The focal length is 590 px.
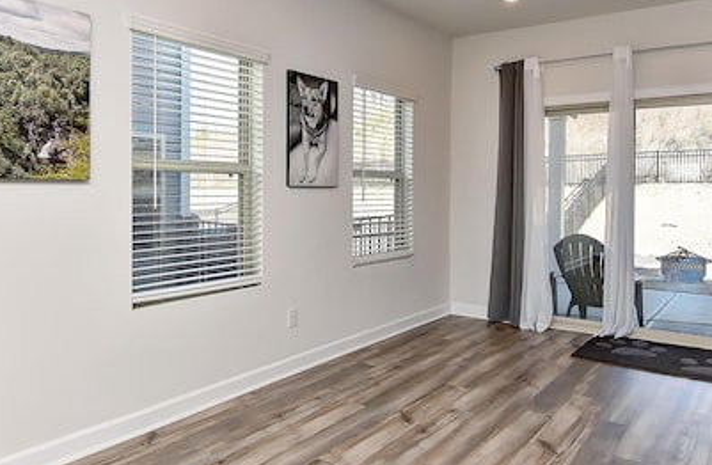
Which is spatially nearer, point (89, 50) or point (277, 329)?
point (89, 50)

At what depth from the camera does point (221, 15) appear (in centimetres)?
339

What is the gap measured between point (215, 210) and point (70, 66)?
3.77ft

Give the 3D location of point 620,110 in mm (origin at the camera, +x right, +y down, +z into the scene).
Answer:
(2229, -1029, 4910)

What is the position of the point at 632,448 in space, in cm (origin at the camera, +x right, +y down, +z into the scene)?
(136, 105, 296)

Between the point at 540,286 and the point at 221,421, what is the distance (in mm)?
3255

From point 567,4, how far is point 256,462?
4.13 metres

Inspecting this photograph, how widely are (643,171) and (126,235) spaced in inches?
165

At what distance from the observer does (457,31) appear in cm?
554

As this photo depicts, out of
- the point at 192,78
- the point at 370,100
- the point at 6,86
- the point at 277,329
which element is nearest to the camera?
the point at 6,86

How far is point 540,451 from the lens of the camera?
291 cm

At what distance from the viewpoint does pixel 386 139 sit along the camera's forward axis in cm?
501

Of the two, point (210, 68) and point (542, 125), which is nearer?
point (210, 68)

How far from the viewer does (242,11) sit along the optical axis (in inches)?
139

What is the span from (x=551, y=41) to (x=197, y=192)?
143 inches

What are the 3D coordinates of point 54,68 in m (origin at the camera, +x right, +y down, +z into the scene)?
(-1.36, -0.74, 2.62)

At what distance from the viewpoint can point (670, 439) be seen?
10.0 feet

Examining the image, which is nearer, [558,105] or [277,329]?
[277,329]

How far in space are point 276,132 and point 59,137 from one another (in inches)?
56.4

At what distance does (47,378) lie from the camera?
270 centimetres

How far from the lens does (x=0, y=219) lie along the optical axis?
249 centimetres

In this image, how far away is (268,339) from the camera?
3.87m

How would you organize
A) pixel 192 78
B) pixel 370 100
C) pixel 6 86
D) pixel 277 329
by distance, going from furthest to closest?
pixel 370 100 → pixel 277 329 → pixel 192 78 → pixel 6 86
